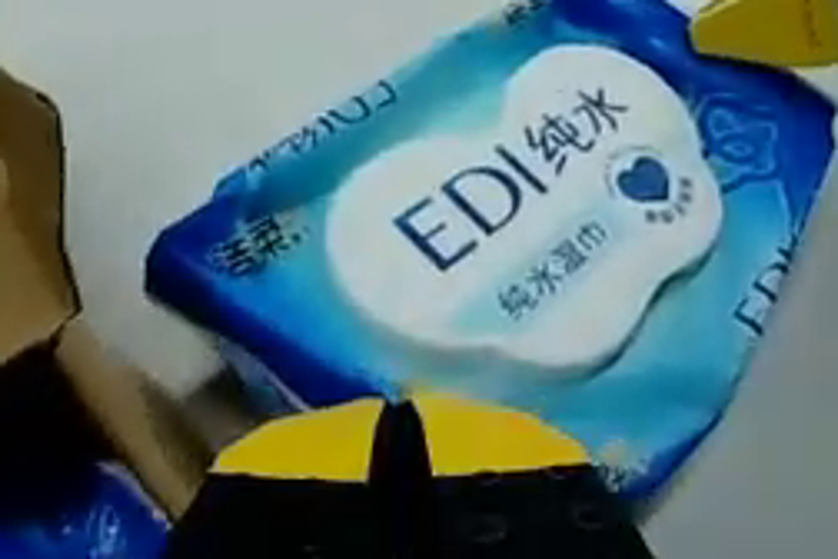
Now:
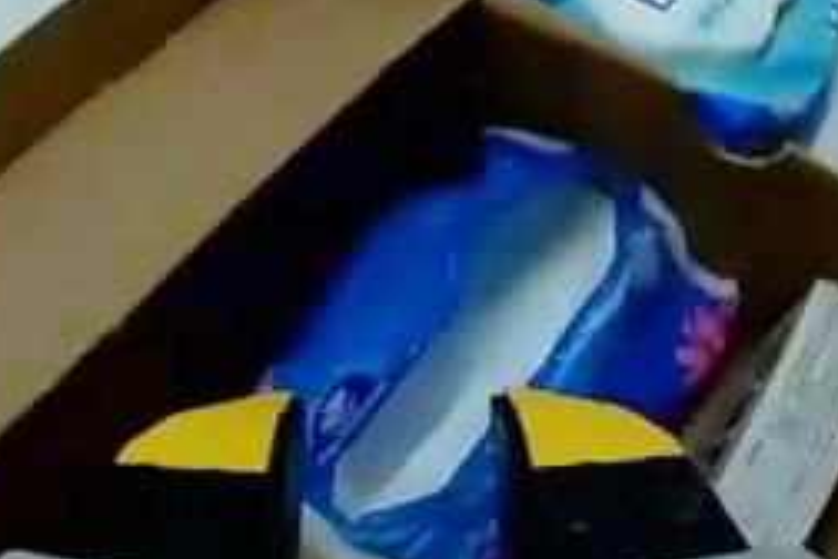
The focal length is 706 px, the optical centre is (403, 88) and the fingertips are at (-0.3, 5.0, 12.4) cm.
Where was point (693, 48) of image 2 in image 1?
[468, 350]
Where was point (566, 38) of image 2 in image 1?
[124, 437]
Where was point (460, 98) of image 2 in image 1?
[58, 426]
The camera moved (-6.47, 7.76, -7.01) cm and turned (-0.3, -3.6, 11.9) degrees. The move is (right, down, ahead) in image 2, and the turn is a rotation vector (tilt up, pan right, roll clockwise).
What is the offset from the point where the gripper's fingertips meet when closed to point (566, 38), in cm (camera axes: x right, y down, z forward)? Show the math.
In image 1: (124, 437)
Lens distortion: too large to triangulate
Depth by eye ≈ 17.7 cm
Right of the camera = (x - centre x) * depth / focal length = (566 - 403) * 17.7 / 706 = 4.1 cm
Down from the camera = (y - centre y) * depth / focal length = (38 - 88) * 17.7 / 706 = -1.3 cm
Offset = (right, down, depth) - fingertips = (4.1, -1.3, 17.7) - (-0.3, 5.0, 12.4) = (4.4, -6.3, 5.3) cm
Between the fingers? no
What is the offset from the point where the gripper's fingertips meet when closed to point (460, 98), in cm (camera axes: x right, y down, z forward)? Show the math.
In image 1: (58, 426)
Lens distortion: too large to triangulate
Depth by eye ≈ 19.4 cm
Right of the camera = (x - centre x) * depth / focal length = (460 - 403) * 19.4 / 706 = 1.6 cm
Down from the camera = (y - centre y) * depth / focal length = (98 - 88) * 19.4 / 706 = 0.3 cm
Offset = (right, down, depth) - fingertips = (1.6, 0.3, 19.4) - (-0.3, 5.0, 12.4) = (1.9, -4.7, 7.0) cm
Between the fingers? no
